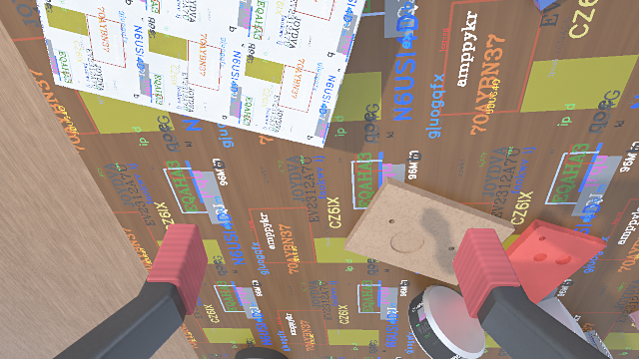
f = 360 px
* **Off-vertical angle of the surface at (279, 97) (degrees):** 90
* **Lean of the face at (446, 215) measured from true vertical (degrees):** 90
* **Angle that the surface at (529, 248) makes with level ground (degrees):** 0
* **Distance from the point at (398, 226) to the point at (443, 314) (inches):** 5
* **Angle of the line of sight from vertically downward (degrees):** 37
